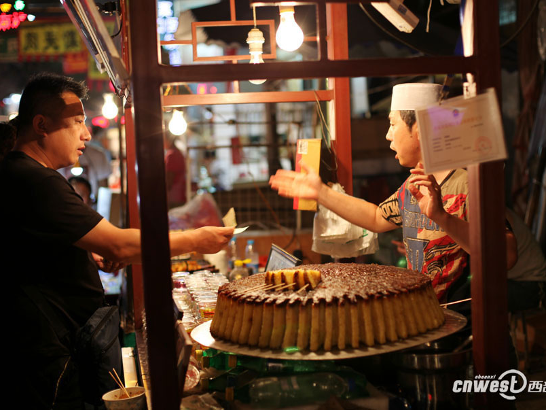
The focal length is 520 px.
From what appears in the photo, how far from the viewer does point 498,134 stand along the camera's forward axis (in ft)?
5.07

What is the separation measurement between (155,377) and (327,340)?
57 centimetres

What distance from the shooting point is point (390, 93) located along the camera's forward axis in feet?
34.3

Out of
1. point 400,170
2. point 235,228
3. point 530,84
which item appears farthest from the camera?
point 400,170

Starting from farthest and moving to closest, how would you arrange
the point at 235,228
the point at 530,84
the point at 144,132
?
1. the point at 530,84
2. the point at 235,228
3. the point at 144,132

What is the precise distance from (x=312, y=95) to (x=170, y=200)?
18.7 ft

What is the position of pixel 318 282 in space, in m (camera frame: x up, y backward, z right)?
(-0.31, -2.10, 0.18)

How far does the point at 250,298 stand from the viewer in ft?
6.24

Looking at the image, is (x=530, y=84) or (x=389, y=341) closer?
(x=389, y=341)

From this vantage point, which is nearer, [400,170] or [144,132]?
[144,132]

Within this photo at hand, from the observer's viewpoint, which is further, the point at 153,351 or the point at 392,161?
the point at 392,161

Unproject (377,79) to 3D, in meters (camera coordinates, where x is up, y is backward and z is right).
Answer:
(2.50, -10.44, 2.10)

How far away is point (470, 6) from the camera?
5.76 feet

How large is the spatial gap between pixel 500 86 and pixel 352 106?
10.7m

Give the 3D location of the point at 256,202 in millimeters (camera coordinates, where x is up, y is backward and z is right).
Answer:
(60, -11558, -367)

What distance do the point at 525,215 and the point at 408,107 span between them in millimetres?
4085

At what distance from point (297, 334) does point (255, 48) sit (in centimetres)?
222

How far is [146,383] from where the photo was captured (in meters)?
2.56

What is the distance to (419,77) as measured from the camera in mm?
8341

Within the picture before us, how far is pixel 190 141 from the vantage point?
15277 millimetres

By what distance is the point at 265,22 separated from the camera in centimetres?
365

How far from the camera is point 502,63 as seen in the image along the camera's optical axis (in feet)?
22.3

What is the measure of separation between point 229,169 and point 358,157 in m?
5.32
